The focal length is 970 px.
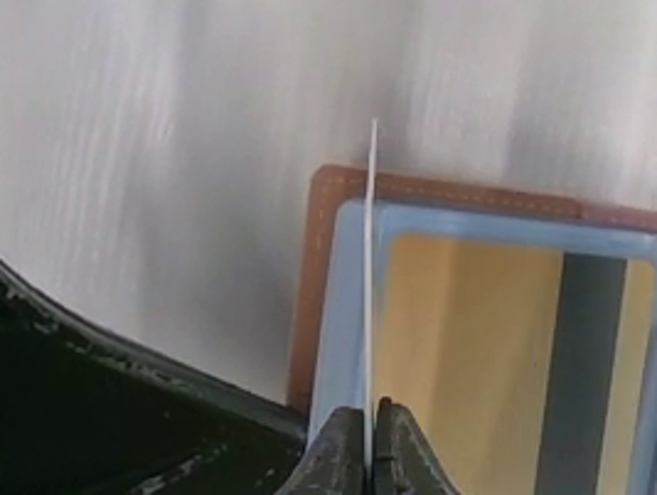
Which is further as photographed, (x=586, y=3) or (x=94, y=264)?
(x=94, y=264)

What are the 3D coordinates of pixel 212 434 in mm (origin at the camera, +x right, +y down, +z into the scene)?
(-23, 38, 197)

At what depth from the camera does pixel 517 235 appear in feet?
0.644

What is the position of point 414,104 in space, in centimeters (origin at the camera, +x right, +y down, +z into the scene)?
(2.0, -3.2, 22.1)

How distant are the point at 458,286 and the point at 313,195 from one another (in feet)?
0.161

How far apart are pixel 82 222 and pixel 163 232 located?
2.7 centimetres

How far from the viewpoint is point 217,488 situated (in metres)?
0.197

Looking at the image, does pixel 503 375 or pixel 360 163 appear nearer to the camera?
pixel 503 375

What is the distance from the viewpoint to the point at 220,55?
0.244 meters

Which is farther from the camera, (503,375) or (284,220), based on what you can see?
(284,220)

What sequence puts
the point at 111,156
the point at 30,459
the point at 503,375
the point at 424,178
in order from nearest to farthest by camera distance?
the point at 30,459, the point at 503,375, the point at 424,178, the point at 111,156

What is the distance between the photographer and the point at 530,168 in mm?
210

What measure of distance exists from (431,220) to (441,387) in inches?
1.38

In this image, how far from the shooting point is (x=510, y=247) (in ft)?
0.644

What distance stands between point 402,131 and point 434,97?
11 millimetres

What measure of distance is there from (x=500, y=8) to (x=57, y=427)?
0.126m

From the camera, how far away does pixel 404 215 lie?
20.2 centimetres

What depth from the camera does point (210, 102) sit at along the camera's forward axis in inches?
9.69

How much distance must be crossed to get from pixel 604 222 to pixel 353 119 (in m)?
0.065

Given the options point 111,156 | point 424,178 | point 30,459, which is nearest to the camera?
point 30,459

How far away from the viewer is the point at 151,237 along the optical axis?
0.842 feet

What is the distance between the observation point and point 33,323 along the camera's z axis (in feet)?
0.577

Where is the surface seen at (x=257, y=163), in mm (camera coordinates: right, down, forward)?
(-17, -20, 241)
